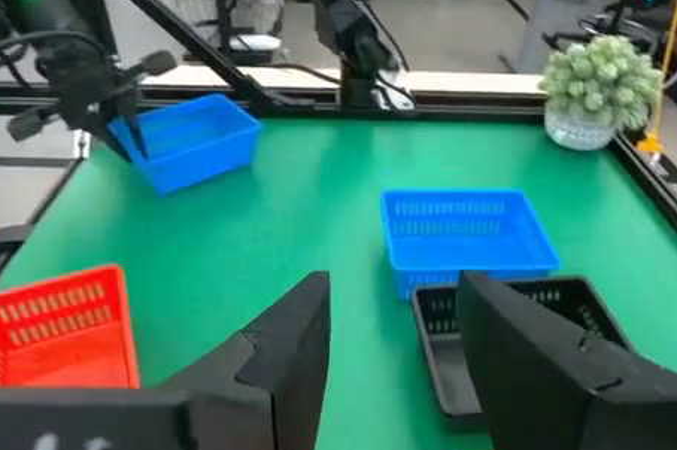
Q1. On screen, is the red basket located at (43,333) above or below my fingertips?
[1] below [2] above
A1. 1

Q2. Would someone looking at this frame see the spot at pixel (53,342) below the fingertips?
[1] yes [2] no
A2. 1

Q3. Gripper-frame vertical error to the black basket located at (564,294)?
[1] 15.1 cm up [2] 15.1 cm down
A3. 2

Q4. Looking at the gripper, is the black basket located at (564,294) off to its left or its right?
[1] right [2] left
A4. 1

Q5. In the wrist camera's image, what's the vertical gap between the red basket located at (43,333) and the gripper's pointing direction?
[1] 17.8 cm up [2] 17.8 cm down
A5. 2

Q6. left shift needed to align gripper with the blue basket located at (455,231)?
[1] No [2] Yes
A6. 1

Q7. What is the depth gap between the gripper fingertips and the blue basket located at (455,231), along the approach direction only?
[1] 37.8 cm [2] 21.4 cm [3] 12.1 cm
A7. 1

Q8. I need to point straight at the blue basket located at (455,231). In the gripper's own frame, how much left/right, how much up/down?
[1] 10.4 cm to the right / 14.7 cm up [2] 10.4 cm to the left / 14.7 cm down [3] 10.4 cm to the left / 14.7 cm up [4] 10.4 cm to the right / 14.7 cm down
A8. 4

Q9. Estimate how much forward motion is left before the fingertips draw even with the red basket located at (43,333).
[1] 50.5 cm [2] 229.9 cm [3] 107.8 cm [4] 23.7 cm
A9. 4

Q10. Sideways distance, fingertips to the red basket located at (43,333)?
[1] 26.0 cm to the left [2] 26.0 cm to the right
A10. 1

